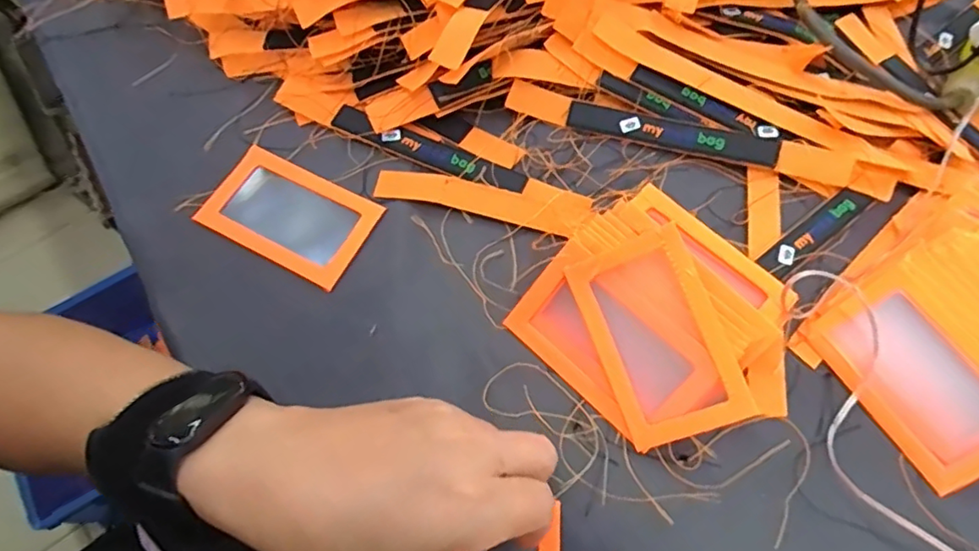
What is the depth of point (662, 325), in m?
0.30
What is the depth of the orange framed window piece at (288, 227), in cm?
36.0
